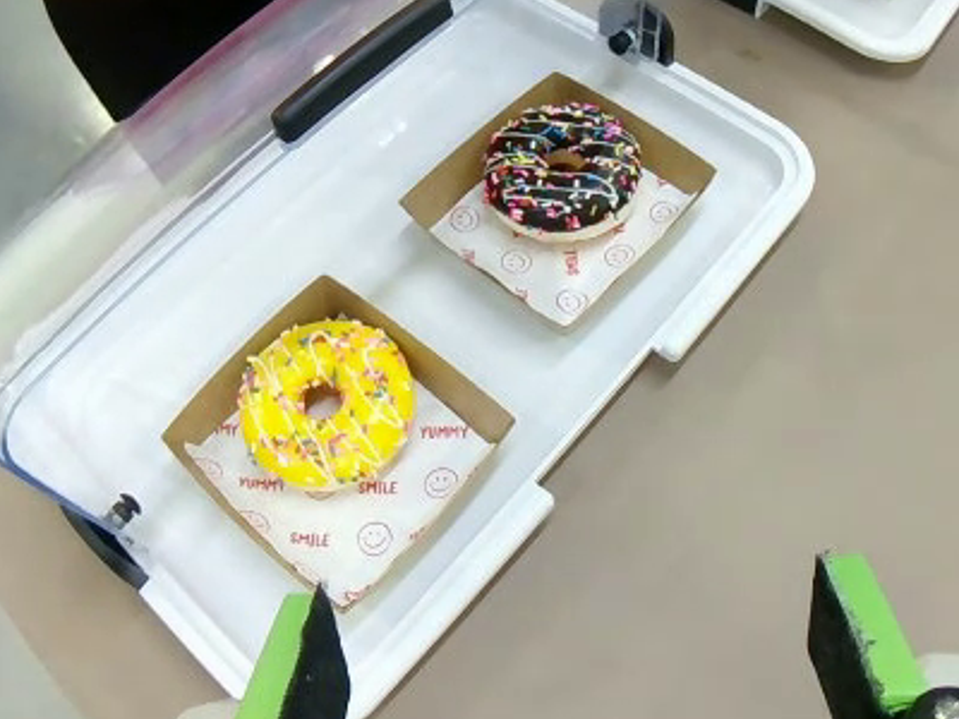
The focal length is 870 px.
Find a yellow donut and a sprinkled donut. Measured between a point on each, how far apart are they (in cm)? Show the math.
Yellow donut: pixel (346, 360), depth ≈ 44.3 cm
Sprinkled donut: pixel (564, 164), depth ≈ 49.6 cm
Difference in the image plane ≈ 16.0 cm
Depth difference = 49.6 - 44.3 = 5.3 cm
Distance = √(difference in the image plane² + depth difference²) = √(16.0² + 5.3²) = 16.9 cm
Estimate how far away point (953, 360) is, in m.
0.48
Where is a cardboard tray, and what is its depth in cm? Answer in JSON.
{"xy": [324, 300], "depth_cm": 47.1}
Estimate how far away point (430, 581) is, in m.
0.41
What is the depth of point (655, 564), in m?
0.43
